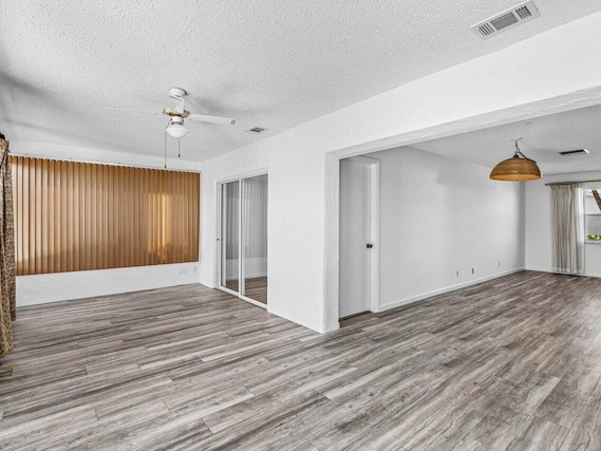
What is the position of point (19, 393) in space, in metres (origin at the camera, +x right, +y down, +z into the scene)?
(-2.24, 1.34, 2.57)

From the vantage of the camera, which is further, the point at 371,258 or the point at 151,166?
the point at 151,166

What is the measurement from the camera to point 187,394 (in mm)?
2538

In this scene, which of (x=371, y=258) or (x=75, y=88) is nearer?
(x=75, y=88)

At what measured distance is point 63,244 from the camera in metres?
5.32

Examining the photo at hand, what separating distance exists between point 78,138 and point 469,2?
5.44 m

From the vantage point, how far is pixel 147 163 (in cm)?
615

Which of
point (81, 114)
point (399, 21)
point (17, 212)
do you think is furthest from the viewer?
point (17, 212)

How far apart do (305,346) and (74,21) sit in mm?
3338

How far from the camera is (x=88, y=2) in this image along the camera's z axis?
188 centimetres

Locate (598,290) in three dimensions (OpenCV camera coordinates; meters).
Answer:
(5.92, 1.30, 6.08)

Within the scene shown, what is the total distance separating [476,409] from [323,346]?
60.7 inches

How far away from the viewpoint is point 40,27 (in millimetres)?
2144

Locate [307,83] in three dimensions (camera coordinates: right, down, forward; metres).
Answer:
(0.07, -1.33, 2.95)

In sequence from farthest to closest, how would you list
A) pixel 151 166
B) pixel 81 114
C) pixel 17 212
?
pixel 151 166 → pixel 17 212 → pixel 81 114

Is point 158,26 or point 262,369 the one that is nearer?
point 158,26

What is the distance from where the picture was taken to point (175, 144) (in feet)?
17.3

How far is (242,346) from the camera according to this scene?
11.3 feet

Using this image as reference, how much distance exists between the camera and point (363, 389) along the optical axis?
258 centimetres

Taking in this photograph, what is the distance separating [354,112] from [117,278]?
5.14 m

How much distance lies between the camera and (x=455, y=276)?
6.10 m

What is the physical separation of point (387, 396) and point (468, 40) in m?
2.71

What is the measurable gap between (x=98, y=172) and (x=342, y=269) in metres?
4.59
